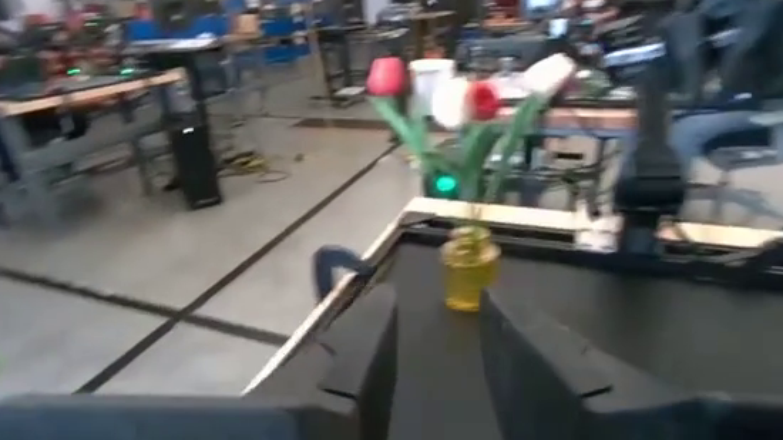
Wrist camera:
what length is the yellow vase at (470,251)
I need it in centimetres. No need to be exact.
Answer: It's 11 centimetres long.
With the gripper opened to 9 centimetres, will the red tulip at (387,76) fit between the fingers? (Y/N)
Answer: Y
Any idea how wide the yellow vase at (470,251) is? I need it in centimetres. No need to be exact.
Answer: My estimate is 6 centimetres.
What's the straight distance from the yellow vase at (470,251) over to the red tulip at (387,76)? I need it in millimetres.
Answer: It comes to 234 millimetres.
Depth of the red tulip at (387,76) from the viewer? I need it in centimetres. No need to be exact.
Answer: Its depth is about 54 centimetres.
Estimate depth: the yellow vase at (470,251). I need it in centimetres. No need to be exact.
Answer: Depth: 58 centimetres.
